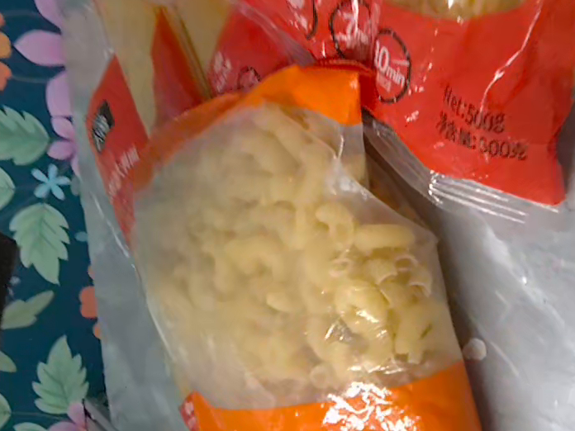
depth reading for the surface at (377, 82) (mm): 188
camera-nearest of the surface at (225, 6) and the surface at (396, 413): surface at (396, 413)
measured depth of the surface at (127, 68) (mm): 373
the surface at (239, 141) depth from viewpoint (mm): 235
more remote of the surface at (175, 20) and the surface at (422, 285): surface at (175, 20)
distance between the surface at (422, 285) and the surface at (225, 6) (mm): 157
